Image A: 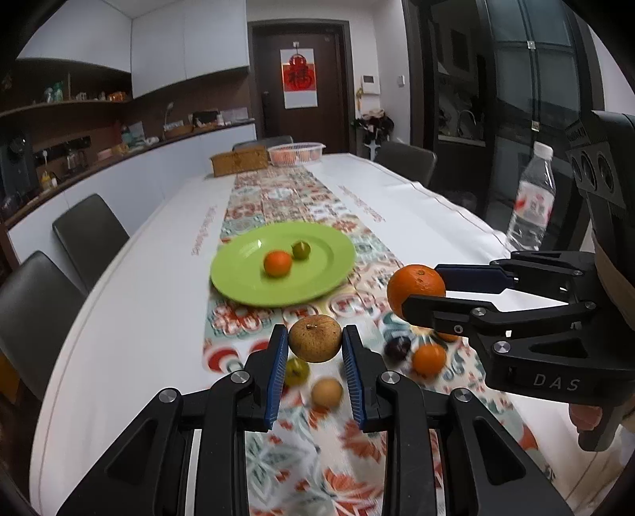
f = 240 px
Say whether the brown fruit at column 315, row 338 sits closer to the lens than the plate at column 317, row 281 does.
yes
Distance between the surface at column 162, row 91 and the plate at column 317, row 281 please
approx. 221.8 centimeters
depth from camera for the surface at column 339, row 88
approx. 197.8 centimeters
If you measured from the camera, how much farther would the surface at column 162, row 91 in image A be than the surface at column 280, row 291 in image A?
approx. 101.4 centimeters
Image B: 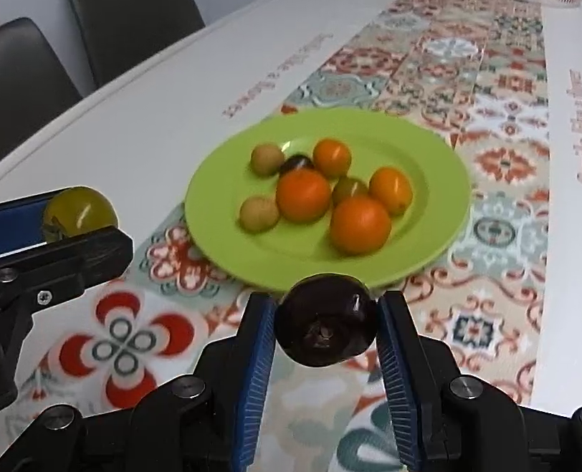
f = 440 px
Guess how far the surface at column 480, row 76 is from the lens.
approx. 48.0 centimeters
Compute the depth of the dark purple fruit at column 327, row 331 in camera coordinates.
approx. 11.3 centimeters
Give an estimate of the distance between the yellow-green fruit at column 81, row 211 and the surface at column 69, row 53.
approx. 105.7 centimeters
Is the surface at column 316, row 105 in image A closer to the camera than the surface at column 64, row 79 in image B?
no
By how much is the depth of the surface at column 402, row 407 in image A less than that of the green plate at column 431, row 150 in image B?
28.9 centimeters
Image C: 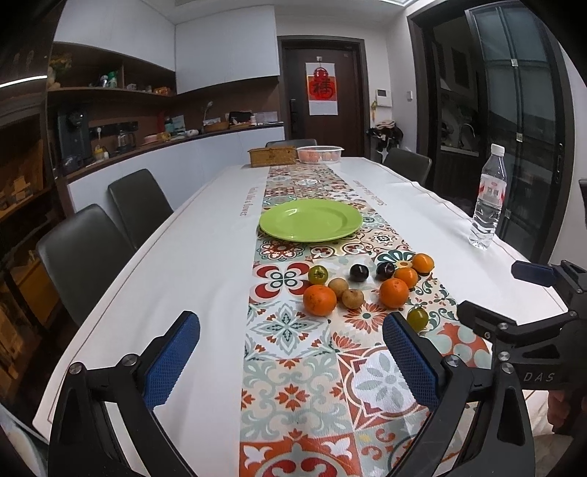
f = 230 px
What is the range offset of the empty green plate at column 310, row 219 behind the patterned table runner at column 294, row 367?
approx. 29.0 centimeters
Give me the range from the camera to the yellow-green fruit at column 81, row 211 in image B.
approx. 14.0 centimeters
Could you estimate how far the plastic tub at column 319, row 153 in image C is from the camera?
approx. 112.7 centimeters
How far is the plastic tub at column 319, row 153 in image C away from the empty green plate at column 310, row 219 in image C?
approx. 77.8 centimeters
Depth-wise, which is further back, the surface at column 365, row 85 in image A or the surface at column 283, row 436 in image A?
the surface at column 365, row 85 in image A
